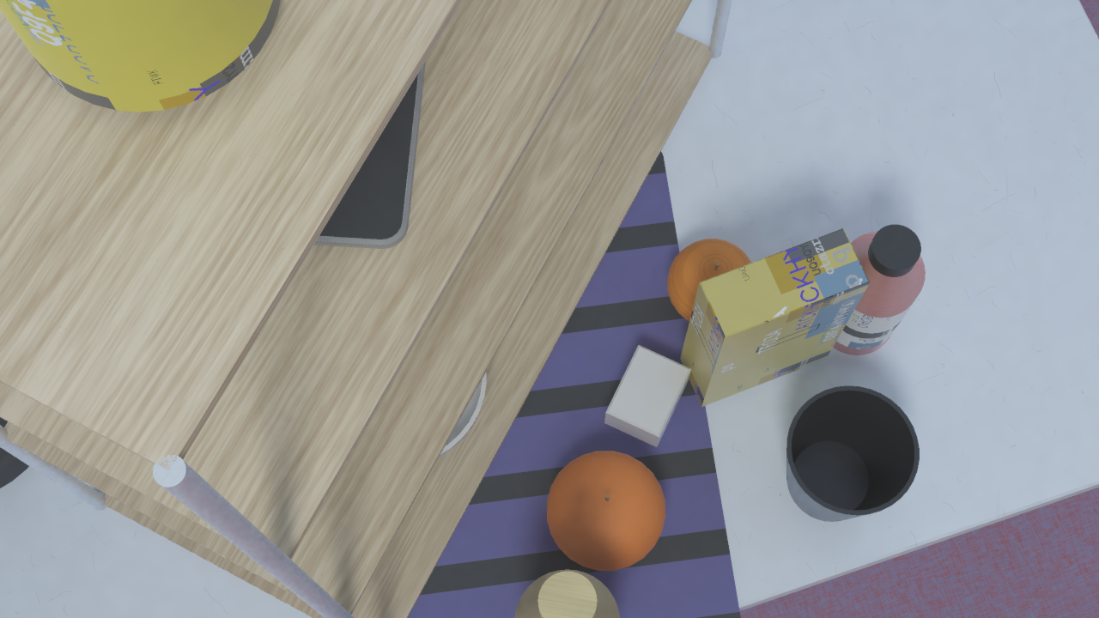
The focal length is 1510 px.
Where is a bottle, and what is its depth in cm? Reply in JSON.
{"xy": [886, 289], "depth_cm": 94.2}
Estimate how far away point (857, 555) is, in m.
1.003
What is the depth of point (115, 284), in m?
0.465
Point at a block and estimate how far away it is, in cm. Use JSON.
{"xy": [647, 396], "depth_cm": 100.5}
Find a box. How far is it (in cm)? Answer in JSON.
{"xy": [771, 316], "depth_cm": 88.7}
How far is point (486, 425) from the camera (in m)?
1.029
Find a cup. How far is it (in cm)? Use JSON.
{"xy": [850, 454], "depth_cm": 102.1}
